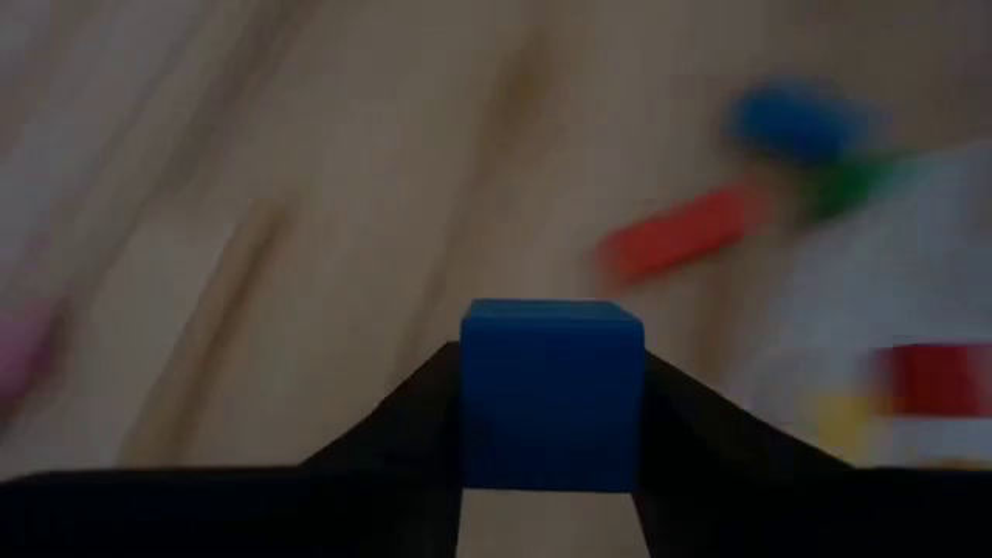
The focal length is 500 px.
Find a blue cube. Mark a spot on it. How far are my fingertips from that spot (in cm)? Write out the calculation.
Where the fingertips would meet: pixel (546, 371), depth ≈ 11.0 cm
Blue cube: pixel (551, 392), depth ≈ 8.3 cm
Ahead = object depth − fingertip depth = 8.3 − 11.0 = -2.7 cm
Right of the fingertips ≈ -0.2 cm
Down from the fingertips ≈ -0.1 cm
Total distance = √(ahead² + right² + down²) = √((-2.7)² + (-0.2)² + (-0.1)²) = 2.7 cm
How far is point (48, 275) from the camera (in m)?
0.223
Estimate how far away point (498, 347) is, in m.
0.083
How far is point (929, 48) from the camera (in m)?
0.299
